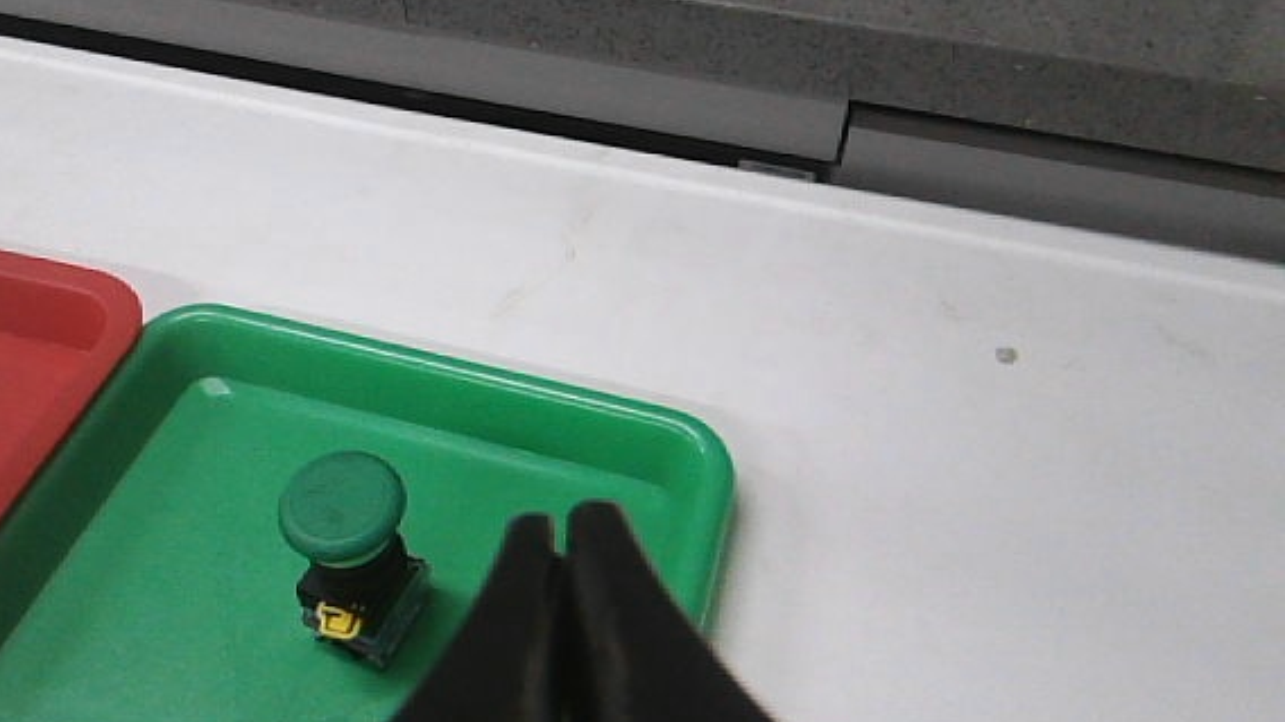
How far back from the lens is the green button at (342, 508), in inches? It's 13.4 in away.
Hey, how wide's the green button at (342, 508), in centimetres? Around 3.6 cm, I'd say.
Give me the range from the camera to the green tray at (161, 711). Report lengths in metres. It's 0.375 m away.
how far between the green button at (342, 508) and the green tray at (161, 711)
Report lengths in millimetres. roughly 105 mm
